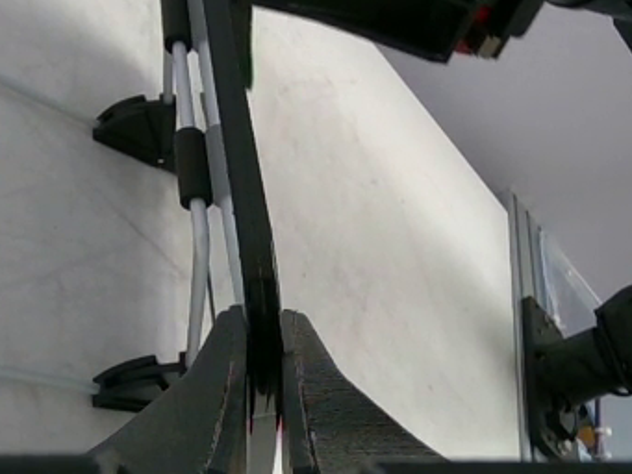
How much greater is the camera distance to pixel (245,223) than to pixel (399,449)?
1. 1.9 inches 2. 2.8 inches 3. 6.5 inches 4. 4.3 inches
1
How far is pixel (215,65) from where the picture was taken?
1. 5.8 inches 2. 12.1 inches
1
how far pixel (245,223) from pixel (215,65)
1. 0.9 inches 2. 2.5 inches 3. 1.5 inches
3
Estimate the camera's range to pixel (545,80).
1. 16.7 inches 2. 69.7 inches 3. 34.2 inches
3
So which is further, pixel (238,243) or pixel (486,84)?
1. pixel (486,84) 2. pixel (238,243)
1
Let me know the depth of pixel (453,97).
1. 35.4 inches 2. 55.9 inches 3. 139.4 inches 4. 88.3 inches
1
